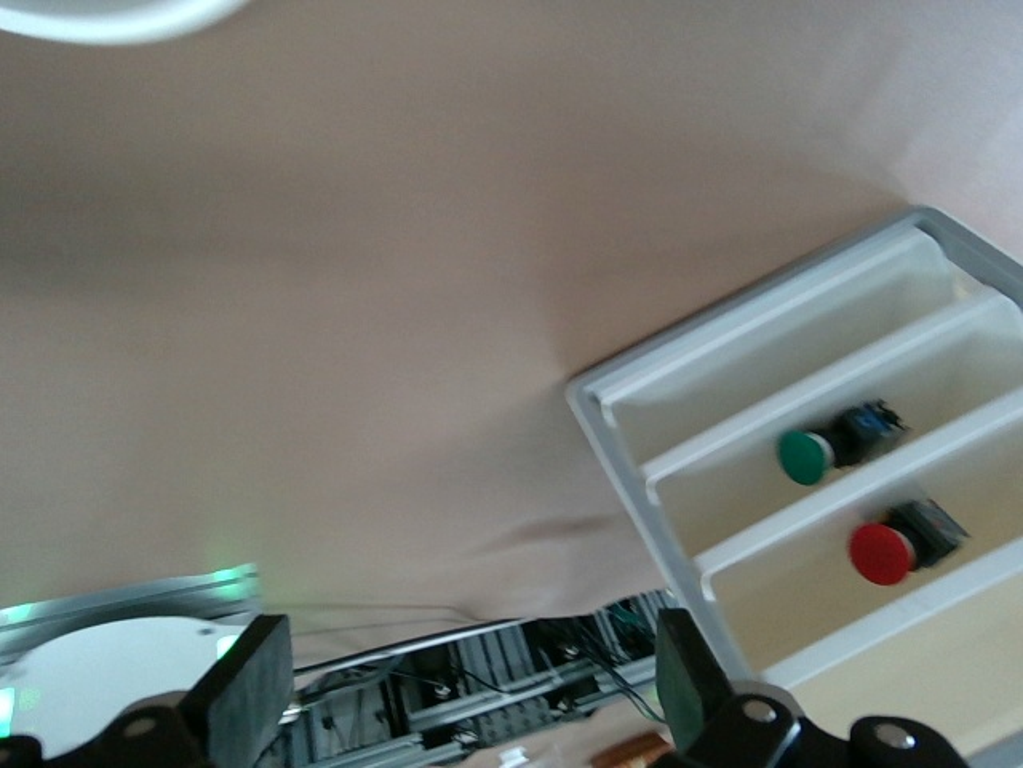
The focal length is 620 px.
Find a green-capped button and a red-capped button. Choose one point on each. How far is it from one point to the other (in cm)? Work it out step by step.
Green-capped button: at (803, 456), depth: about 40.9 cm
Red-capped button: at (883, 552), depth: about 38.0 cm
Gap across the image: about 6.7 cm
Depth gap = 40.9 - 38.0 = 2.9 cm
Total distance = sqrt(gap across the image^2 + depth gap^2) = sqrt(6.7^2 + 2.9^2) = 7.3 cm
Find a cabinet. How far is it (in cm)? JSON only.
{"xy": [616, 434], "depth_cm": 42.2}
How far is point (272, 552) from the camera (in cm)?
47.9
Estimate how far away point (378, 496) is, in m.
0.469
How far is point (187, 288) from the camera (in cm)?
29.1
